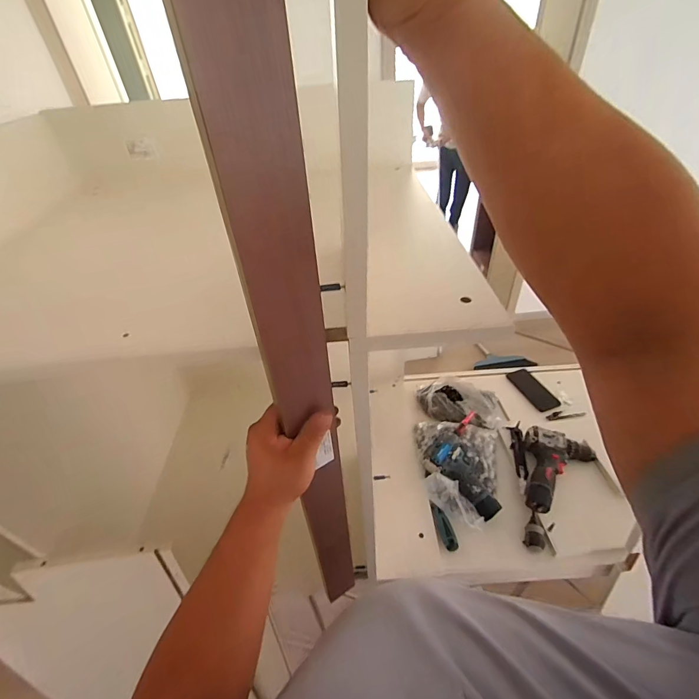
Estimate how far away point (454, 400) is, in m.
1.030
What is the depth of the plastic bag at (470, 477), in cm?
90.5
